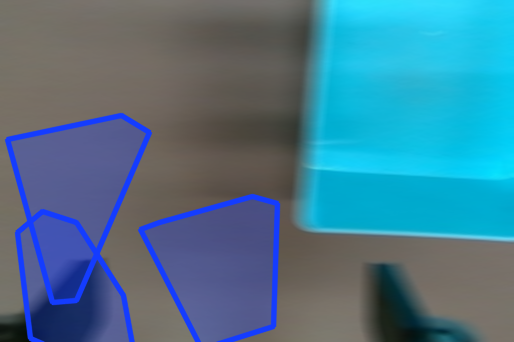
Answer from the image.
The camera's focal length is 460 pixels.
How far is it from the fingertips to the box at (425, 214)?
about 11.8 in
